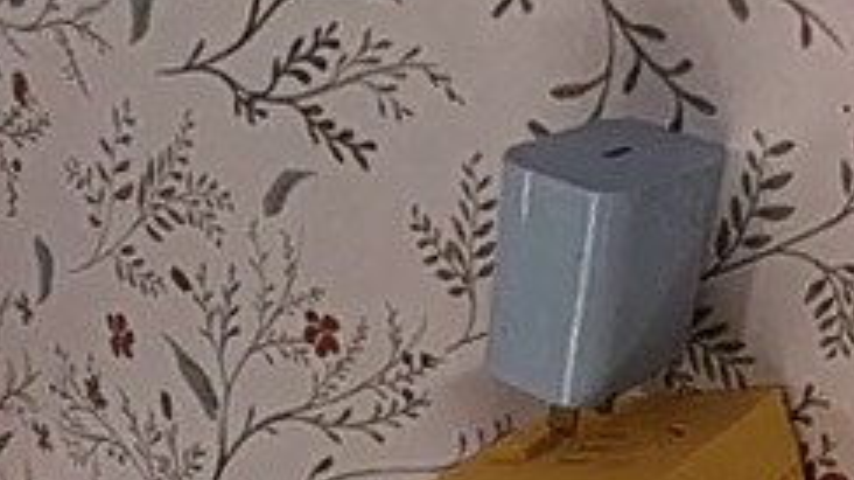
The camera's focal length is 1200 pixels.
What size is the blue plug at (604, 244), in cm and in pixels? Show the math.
Physical span ≈ 5.6 cm
Opposite edges: (586, 408), (620, 116)
Apparent span = √((620 − 586)² + (408 − 116)²) = 294 px
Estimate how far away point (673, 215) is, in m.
0.211
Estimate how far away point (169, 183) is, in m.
0.345
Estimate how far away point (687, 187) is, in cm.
21.3
